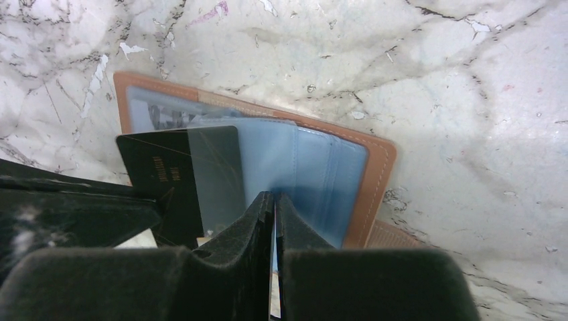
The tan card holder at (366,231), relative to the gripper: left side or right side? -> right
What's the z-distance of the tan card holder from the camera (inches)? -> 5.6
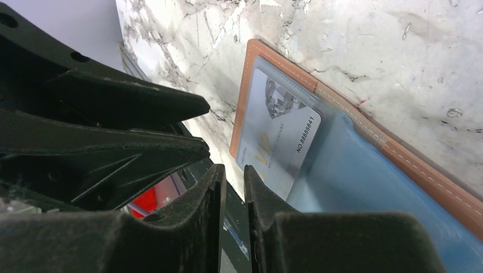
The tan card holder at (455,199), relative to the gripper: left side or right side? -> right
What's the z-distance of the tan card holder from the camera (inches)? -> 3.4
